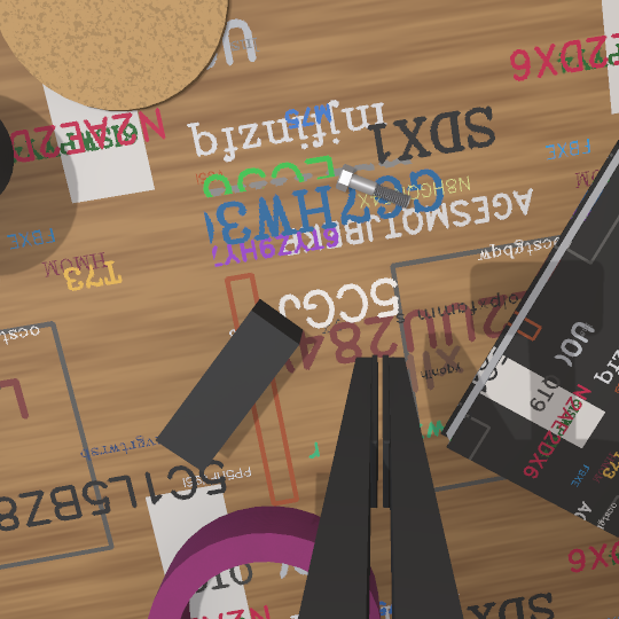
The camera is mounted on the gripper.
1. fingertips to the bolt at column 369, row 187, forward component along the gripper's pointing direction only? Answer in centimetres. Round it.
13 centimetres
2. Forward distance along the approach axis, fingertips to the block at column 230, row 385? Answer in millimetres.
82 millimetres
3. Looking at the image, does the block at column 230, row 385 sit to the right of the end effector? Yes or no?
No
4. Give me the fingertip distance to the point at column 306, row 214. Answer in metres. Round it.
0.13 metres
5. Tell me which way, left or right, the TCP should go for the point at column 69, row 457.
Left
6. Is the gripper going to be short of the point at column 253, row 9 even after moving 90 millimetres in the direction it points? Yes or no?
Yes
